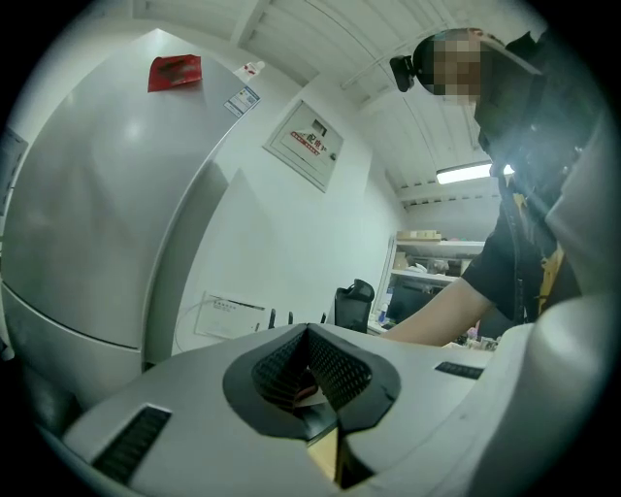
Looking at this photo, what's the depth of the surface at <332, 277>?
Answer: 1012mm
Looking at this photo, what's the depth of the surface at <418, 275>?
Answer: 1557mm
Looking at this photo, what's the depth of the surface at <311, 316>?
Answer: 918mm
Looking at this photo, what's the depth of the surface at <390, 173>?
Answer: 1989mm
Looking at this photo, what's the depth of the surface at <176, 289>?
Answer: 505mm
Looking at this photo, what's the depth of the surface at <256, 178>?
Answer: 680mm
